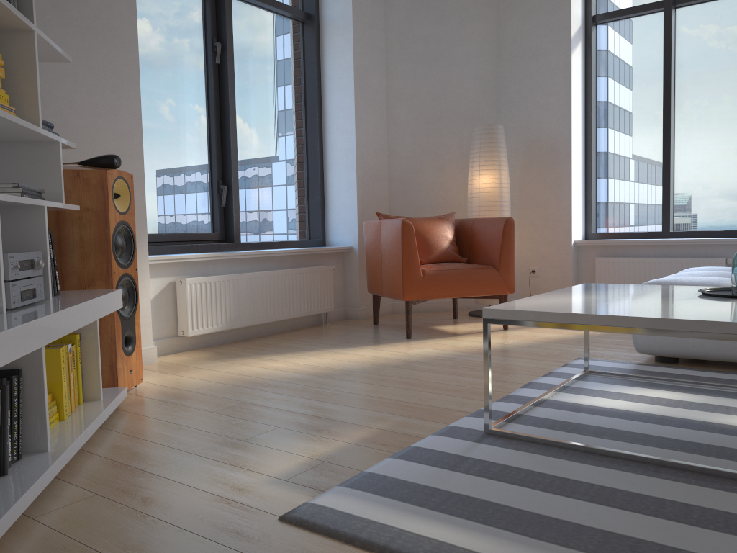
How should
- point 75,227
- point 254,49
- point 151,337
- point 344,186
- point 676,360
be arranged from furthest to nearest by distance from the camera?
point 344,186
point 254,49
point 151,337
point 676,360
point 75,227

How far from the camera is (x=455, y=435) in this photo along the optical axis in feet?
7.15

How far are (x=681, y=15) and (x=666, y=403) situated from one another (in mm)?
3903

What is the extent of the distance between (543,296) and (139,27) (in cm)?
311

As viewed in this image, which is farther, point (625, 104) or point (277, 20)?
point (625, 104)

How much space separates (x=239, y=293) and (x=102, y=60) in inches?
63.1

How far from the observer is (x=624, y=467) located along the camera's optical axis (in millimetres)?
1849

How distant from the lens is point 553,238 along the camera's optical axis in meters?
5.37

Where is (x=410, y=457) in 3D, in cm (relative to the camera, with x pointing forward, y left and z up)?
(197, -13, -56)

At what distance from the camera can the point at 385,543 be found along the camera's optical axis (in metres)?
1.44

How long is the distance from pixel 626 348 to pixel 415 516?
8.38ft

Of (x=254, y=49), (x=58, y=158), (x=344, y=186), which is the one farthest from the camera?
(x=344, y=186)

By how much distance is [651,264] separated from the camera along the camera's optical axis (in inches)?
196

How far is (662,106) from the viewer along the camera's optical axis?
523 cm

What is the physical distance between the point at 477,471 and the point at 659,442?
2.15ft

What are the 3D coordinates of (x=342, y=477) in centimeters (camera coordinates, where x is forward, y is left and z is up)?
(186, 8, -59)

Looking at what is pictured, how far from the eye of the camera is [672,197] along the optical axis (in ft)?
17.1

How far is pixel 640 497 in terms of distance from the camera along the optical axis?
5.39 ft

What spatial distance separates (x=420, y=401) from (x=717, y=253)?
3279mm

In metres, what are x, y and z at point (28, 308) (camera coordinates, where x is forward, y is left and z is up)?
(2.00, 1.06, -0.10)

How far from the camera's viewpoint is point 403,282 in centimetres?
416

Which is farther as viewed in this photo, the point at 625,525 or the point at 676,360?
the point at 676,360

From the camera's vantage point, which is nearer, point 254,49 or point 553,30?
point 254,49
